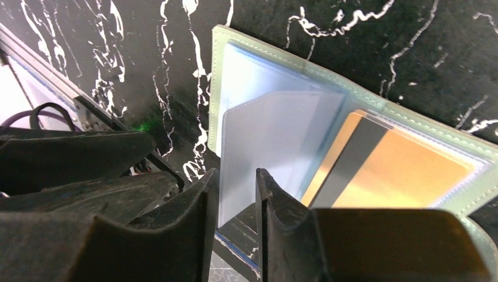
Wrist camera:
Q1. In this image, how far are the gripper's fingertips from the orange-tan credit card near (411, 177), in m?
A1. Approx. 0.091 metres

